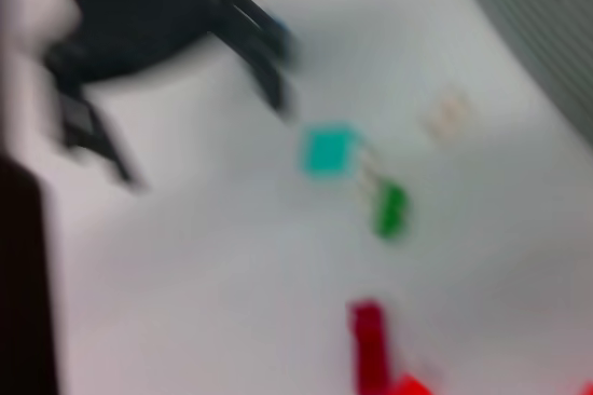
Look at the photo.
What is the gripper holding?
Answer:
Nothing that can be seen.
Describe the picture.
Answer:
A blurry view shows a dark gripper over a pale surface with small teal, green, red and beige objects scattered on it.
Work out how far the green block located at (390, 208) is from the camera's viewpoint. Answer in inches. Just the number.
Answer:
14.5
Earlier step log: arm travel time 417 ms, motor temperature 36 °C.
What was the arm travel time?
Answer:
The arm travel time was 417 ms.
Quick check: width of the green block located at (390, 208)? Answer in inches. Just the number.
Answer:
0.6
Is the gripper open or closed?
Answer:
The gripper looks open, with a gap between its dark fingers.
